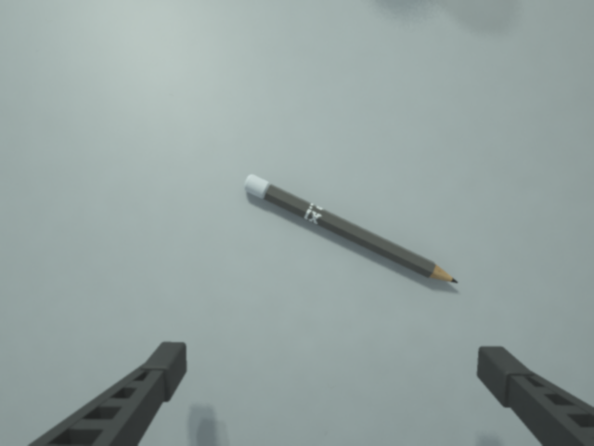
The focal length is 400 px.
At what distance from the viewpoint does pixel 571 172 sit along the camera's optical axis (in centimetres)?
19.0

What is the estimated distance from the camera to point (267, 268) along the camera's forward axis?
16.4cm

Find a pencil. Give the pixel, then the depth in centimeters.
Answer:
(345, 229), 16.4 centimeters

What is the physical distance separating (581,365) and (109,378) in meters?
0.190

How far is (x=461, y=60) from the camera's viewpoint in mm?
200

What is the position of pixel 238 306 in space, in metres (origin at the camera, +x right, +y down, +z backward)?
(-0.023, 0.033, -0.159)

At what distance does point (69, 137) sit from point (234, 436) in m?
0.139

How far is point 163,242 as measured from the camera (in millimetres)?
162

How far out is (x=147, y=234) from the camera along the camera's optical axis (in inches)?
6.40

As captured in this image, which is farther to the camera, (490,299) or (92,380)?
(490,299)

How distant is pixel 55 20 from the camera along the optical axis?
0.601 feet

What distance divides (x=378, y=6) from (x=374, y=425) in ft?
0.643

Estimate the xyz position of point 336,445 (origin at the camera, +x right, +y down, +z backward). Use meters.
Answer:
(0.015, 0.084, -0.149)

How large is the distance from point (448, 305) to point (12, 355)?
171 millimetres

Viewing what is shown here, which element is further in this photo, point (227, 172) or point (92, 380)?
point (227, 172)

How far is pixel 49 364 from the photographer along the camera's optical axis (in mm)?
147

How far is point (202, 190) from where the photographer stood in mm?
170
